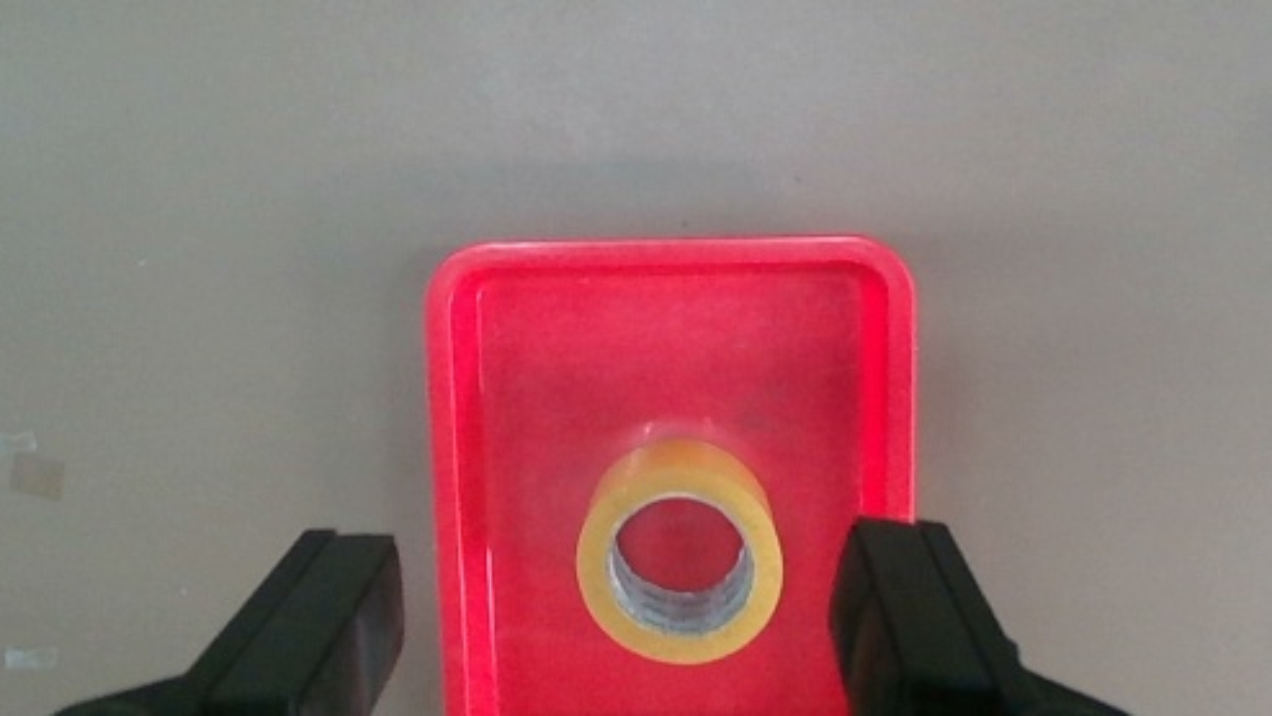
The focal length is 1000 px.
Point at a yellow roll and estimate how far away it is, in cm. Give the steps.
Location: (678, 627)
Endpoints: (679, 439), (679, 663)
Size in pixels = 663 − 439 = 224 px
True size ≈ 12.0 cm
Distance from the camera = focal length × true size ÷ size in pixels = 1000 × 12.0 ÷ 224 = 53.6 cm
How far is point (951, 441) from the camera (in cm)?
57.7
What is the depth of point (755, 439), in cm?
57.6
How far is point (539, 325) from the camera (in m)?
0.569
